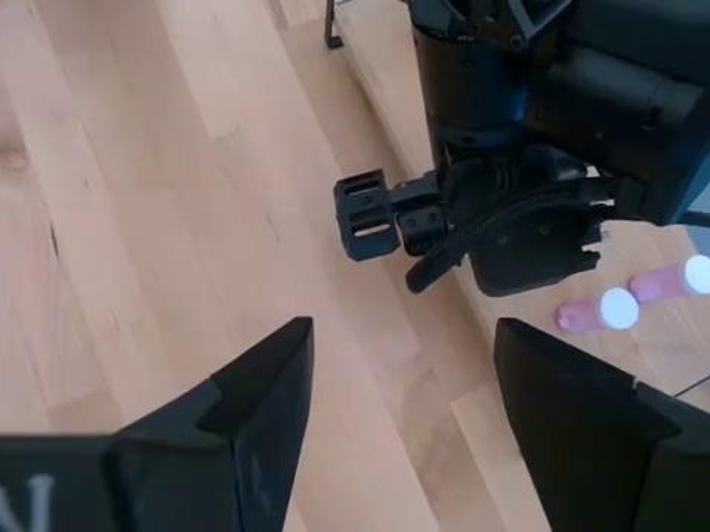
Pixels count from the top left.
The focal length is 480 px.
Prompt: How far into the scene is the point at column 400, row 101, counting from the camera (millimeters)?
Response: 391 mm

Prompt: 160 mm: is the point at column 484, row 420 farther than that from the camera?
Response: yes

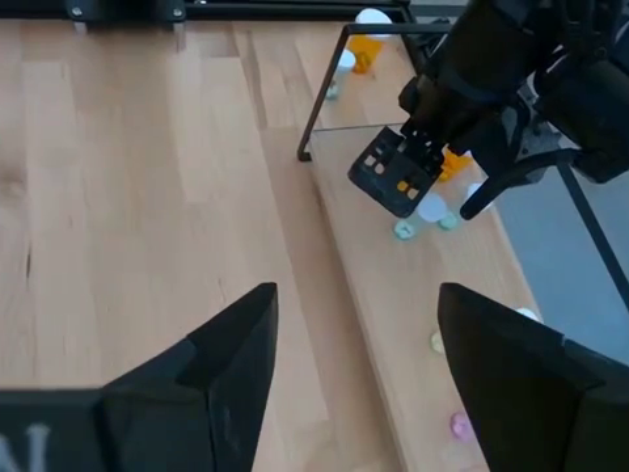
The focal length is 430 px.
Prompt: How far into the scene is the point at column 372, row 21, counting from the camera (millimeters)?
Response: 512 mm

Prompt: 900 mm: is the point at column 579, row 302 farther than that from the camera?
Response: yes

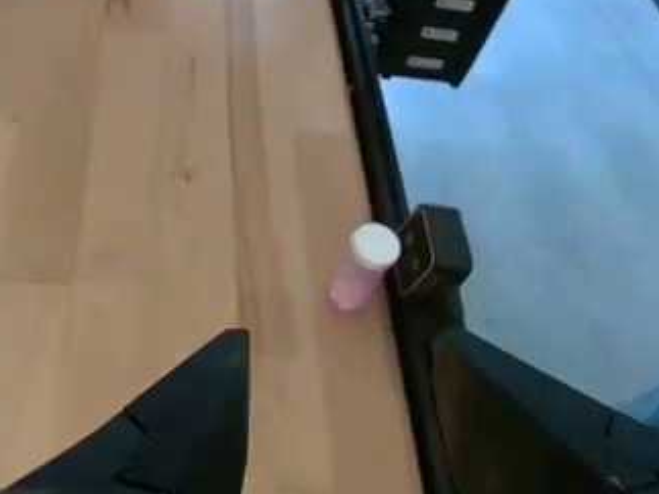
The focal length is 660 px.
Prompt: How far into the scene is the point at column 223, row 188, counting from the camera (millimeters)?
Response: 437 mm

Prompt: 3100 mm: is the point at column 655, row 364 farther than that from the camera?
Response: no

